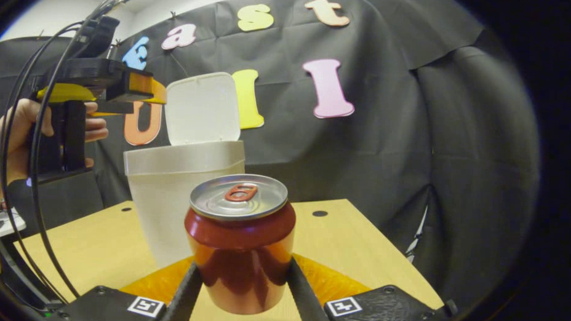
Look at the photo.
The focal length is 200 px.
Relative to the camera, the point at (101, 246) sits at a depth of 12.8 in.
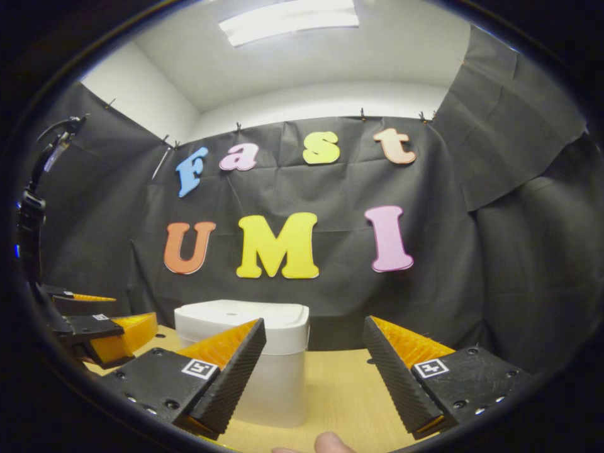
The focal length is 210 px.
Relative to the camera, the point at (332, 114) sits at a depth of 43.2 in.
